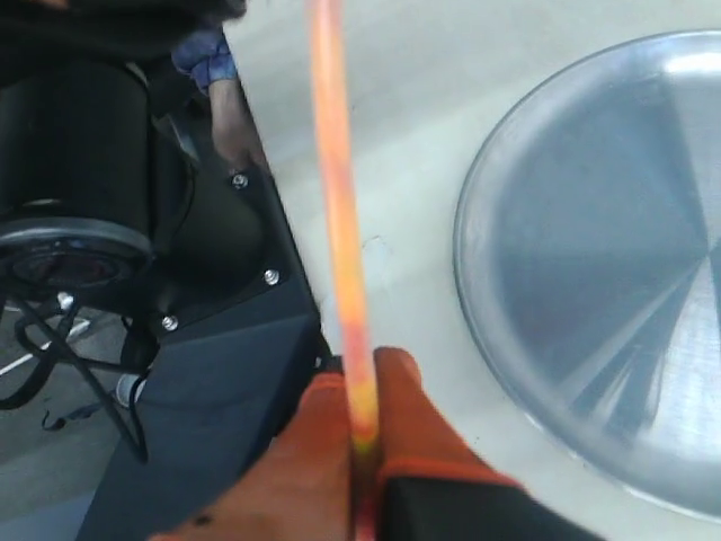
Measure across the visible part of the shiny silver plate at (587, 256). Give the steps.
Real size ≈ 22.5 cm
Opposite edges: (587, 59), (587, 461)
Size in pixels = 461 − 59 = 402 px
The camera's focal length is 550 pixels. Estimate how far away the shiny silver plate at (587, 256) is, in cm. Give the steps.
Distance = focal length × real size / size in pixels = 550 × 22.5 / 402 = 30.8 cm
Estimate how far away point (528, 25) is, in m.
0.375
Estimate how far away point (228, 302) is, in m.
0.339
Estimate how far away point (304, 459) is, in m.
0.078
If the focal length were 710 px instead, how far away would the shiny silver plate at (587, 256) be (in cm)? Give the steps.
Distance = focal length × real size / size in pixels = 710 × 22.5 / 402 = 39.7 cm
